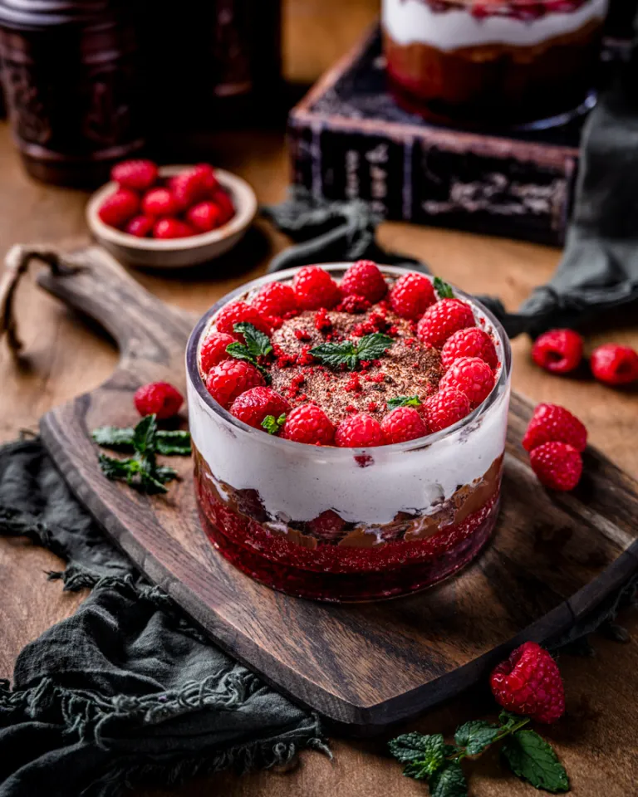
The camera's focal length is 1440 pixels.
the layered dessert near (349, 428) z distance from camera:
18.1 inches.
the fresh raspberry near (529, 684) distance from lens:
18.0 inches.
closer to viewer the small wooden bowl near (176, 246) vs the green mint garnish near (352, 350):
The green mint garnish.
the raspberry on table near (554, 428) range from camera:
20.9 inches.
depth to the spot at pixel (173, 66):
30.2 inches.
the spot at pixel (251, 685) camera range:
18.4 inches.
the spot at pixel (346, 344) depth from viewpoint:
19.7 inches.
